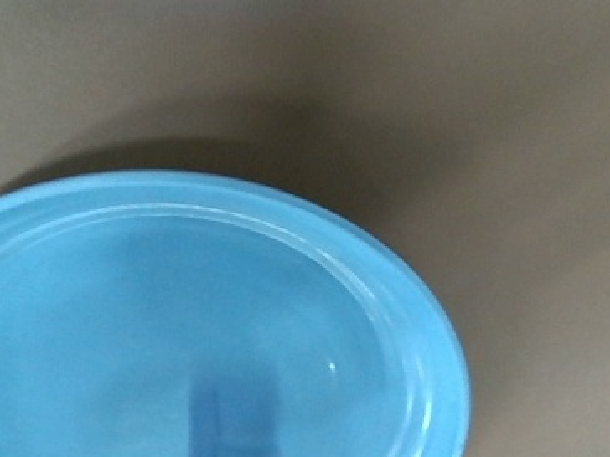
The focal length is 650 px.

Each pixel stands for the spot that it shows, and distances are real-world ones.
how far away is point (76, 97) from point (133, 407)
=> 4.1 inches.
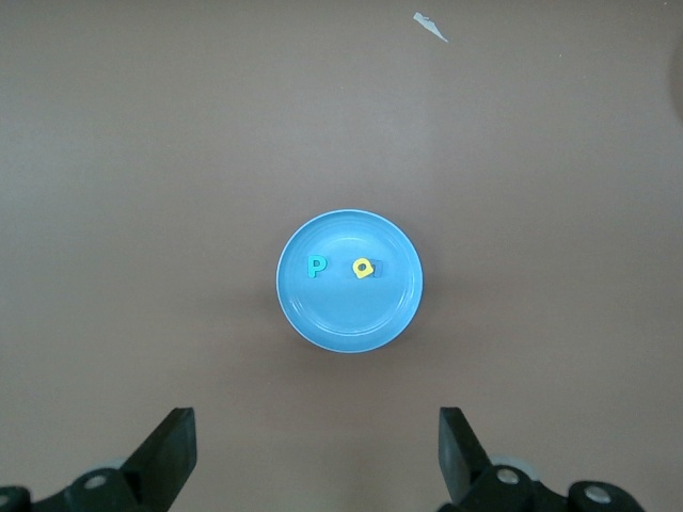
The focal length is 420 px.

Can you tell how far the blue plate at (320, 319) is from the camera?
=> 22.9 inches.
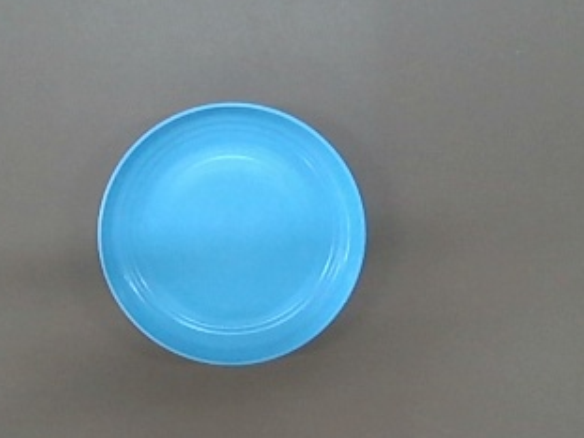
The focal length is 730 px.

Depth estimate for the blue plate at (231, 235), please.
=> 21.8 inches.
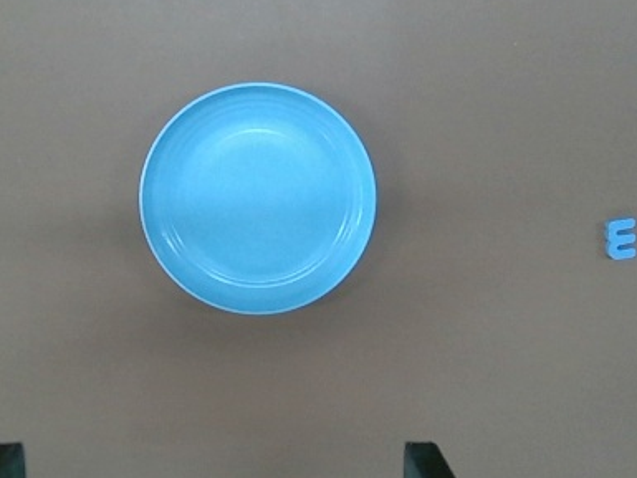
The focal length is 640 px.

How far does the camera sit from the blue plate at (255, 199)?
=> 21.7 inches.
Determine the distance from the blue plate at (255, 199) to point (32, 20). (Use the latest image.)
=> 9.4 inches.
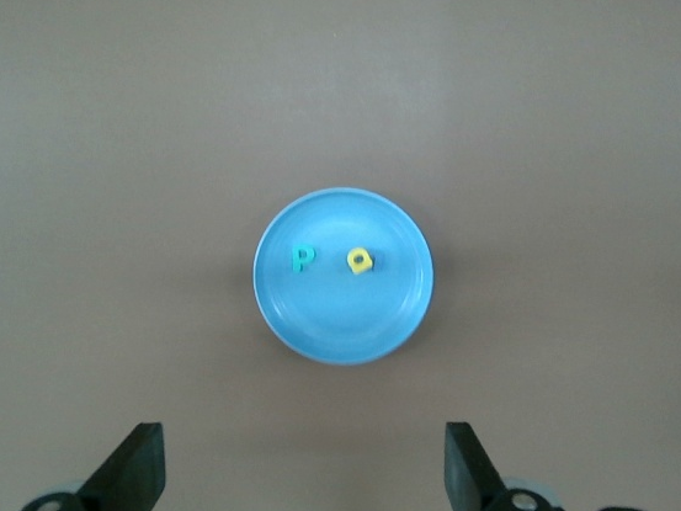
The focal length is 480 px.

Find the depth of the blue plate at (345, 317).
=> 21.6 inches.
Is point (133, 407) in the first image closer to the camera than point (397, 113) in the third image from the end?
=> Yes.
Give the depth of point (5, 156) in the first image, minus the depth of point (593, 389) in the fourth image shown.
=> -17.9 inches.
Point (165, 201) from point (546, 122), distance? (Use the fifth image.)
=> 16.9 inches.
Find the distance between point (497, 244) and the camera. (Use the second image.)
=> 22.4 inches.
